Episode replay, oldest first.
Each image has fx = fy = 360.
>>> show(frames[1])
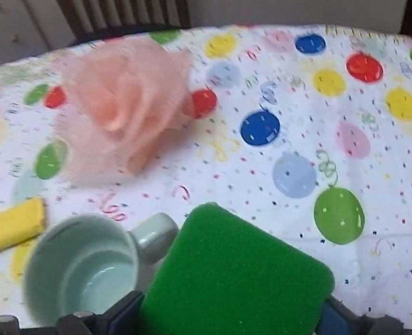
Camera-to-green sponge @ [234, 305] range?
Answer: 11.9 centimeters
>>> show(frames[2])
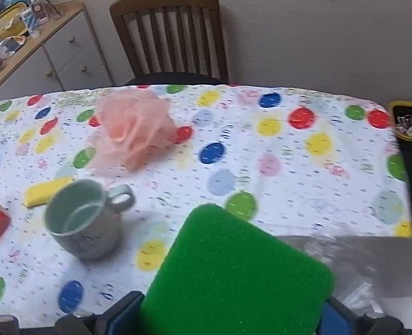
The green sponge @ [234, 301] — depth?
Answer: 12.1 centimeters
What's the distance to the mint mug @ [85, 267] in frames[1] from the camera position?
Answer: 25.8 centimeters
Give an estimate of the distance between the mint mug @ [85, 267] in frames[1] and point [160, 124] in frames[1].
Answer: 13.2 centimeters
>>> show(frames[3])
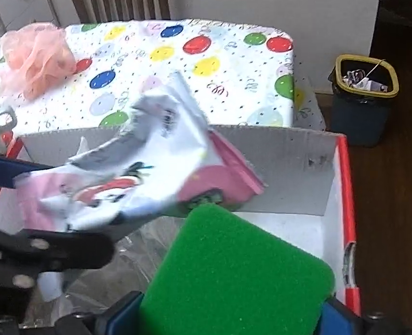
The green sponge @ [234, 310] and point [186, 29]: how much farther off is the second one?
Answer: 45.4 centimeters
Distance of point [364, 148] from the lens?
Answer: 131.0 centimeters
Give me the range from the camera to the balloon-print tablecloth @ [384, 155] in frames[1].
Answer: 30.6 centimeters
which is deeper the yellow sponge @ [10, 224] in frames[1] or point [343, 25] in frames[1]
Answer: point [343, 25] in frames[1]
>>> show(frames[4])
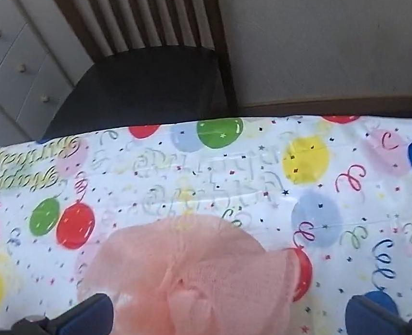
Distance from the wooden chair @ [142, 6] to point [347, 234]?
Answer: 86.3 centimeters
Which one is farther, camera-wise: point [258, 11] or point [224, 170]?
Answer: point [258, 11]
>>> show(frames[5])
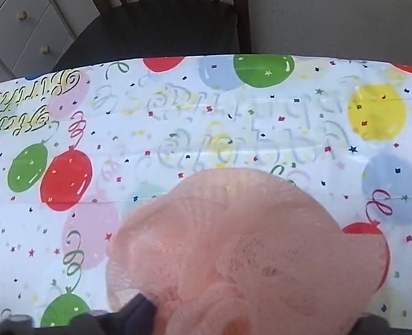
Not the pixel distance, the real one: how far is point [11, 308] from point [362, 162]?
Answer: 24.0 centimeters
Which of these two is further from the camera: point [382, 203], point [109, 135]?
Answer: point [109, 135]
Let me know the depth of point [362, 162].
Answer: 19.8 centimeters
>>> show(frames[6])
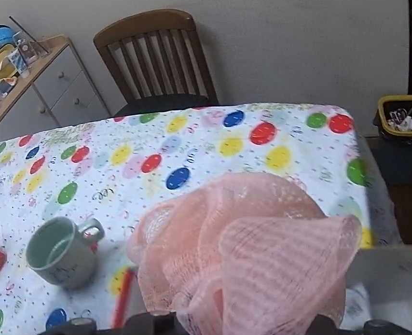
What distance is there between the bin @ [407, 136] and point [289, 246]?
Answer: 121.2 centimeters
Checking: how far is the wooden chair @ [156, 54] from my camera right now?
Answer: 133.6 centimeters
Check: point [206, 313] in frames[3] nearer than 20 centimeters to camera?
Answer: yes
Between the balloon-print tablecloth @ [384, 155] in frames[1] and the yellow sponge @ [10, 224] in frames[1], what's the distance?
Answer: 36.4 centimeters
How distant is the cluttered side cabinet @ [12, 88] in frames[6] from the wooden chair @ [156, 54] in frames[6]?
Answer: 55.6 centimeters
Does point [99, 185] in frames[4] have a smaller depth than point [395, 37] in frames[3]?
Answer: yes
